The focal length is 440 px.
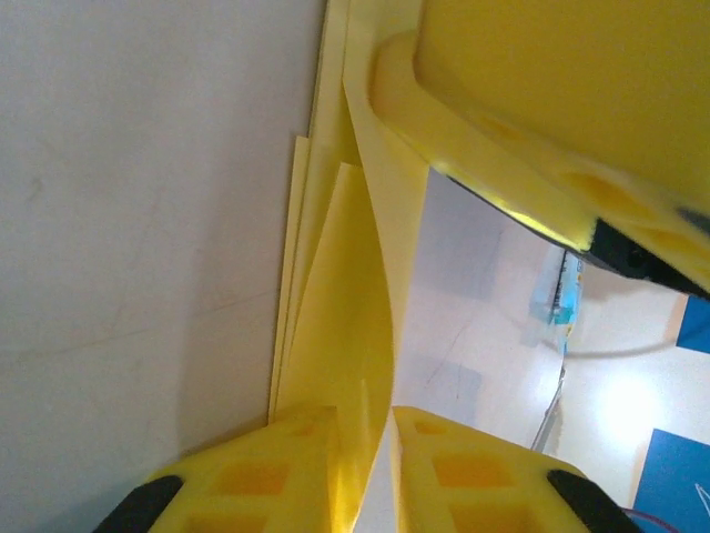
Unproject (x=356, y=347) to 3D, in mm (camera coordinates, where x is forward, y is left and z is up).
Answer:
(97, 0, -18)

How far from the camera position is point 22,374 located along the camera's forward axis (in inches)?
1.87

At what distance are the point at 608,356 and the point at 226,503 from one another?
2.233 ft

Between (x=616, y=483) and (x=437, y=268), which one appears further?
(x=616, y=483)

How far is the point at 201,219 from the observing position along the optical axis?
0.208 ft

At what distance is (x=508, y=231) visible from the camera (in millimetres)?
215

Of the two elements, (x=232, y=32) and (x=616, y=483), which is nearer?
(x=232, y=32)

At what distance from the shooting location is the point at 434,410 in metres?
0.17

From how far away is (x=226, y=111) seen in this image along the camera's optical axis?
0.208 ft

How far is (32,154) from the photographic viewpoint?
44 mm

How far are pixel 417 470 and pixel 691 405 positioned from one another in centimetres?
68.7

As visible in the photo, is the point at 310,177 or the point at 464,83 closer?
the point at 464,83

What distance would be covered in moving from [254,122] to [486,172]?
0.162 feet

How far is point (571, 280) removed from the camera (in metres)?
0.39

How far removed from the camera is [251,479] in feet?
0.21

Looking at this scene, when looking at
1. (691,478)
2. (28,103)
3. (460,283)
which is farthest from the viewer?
(691,478)

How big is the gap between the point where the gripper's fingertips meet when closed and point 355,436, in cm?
0.5

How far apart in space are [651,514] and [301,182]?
78.5 cm

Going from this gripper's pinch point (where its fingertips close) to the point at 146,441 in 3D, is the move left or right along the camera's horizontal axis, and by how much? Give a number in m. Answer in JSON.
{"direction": "left", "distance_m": 0.032}

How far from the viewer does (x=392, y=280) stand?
114mm

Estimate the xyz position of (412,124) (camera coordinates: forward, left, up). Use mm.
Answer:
(87, -11, 28)

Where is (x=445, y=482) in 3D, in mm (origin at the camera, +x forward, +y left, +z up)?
(69, -14, -35)

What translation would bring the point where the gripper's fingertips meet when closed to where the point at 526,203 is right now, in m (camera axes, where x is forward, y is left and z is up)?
(0.002, -0.036, 0.048)

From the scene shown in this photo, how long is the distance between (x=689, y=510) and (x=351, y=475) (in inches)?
28.82

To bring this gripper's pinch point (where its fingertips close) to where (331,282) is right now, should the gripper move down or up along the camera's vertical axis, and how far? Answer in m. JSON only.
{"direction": "up", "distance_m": 0.031}

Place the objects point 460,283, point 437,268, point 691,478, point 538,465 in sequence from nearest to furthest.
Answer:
point 538,465, point 437,268, point 460,283, point 691,478
